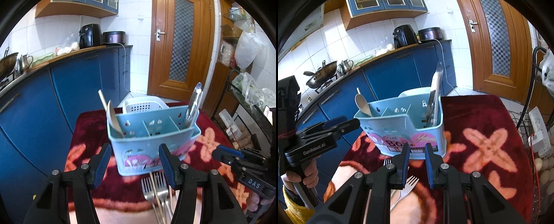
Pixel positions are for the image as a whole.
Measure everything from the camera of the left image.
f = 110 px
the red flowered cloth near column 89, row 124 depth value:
37 cm
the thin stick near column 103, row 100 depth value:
17 cm
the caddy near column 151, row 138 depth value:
15 cm
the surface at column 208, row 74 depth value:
118 cm
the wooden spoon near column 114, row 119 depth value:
17 cm
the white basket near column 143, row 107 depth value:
37 cm
